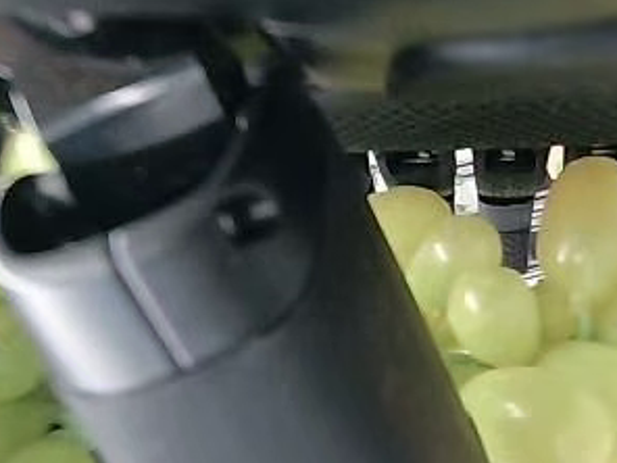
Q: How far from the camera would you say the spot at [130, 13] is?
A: 5.4 cm
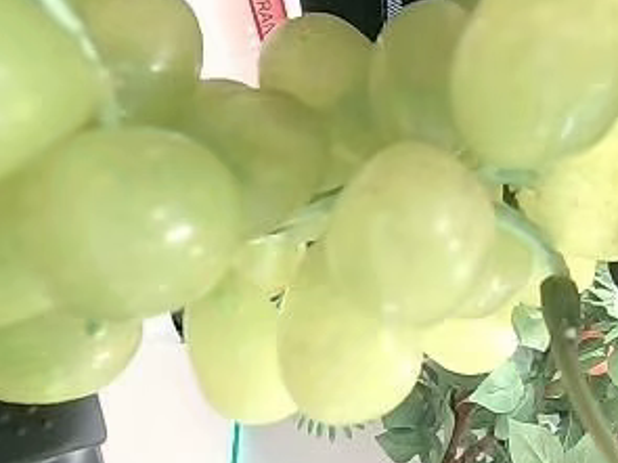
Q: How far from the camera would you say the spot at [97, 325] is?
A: 9.5 cm
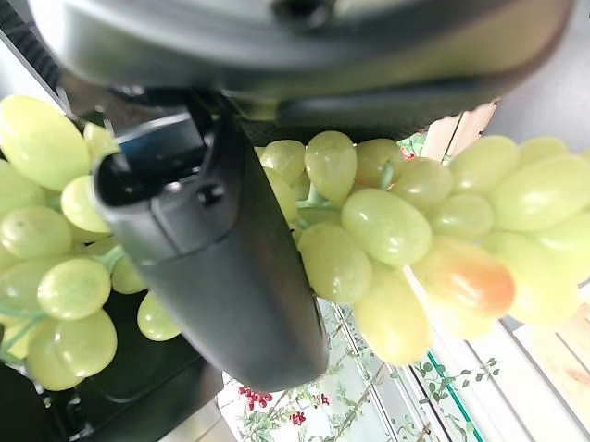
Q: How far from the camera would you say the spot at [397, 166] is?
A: 9.9 cm
